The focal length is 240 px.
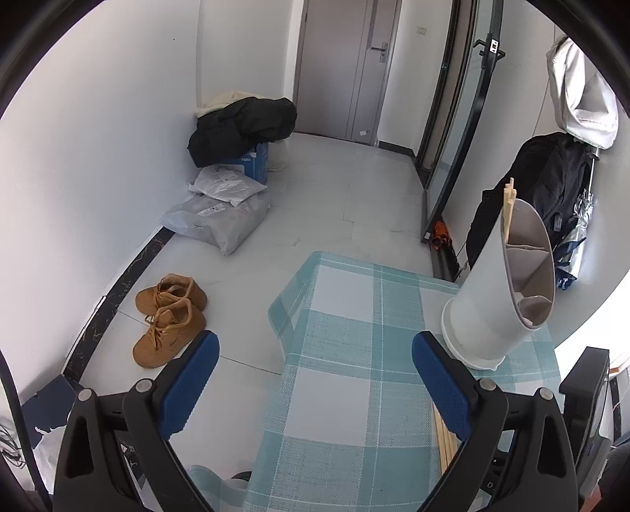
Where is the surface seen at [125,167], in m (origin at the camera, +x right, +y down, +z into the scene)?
(-0.638, -0.341, 0.581)

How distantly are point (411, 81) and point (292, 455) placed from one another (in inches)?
98.91

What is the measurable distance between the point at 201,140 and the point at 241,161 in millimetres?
273

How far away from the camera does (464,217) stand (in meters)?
0.941

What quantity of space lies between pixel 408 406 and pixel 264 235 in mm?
912

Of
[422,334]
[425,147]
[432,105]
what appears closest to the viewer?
[422,334]

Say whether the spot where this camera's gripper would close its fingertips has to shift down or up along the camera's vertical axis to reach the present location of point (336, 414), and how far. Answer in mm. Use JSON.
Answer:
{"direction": "down", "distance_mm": 101}

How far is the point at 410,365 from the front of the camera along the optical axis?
0.240 meters

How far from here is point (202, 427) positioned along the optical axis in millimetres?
486

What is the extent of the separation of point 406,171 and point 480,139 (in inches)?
41.73

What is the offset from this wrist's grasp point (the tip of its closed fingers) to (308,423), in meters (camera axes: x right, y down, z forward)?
(-0.005, 0.105, 0.057)

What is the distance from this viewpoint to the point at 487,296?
0.631ft

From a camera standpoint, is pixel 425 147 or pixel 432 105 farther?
pixel 425 147

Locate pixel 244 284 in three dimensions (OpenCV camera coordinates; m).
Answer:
(-0.245, 0.057, 0.825)

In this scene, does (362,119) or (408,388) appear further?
(362,119)

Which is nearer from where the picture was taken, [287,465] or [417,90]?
[287,465]

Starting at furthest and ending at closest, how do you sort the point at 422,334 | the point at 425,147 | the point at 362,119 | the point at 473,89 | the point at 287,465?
the point at 362,119 → the point at 425,147 → the point at 473,89 → the point at 287,465 → the point at 422,334

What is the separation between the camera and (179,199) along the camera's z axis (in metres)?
0.945

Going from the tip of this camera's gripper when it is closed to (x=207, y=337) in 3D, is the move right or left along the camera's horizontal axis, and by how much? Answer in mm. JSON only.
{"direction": "left", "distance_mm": 47}

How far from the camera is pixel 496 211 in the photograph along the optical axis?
0.509 m

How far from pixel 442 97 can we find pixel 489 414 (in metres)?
2.192

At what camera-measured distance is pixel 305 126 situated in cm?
217.0

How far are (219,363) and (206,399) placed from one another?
11.5 cm

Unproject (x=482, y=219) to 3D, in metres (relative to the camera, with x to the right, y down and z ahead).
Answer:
(0.495, -0.145, 0.578)

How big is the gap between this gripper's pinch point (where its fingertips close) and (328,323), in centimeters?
14.1

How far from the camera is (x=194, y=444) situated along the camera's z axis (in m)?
0.447

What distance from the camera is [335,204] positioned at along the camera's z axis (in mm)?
1259
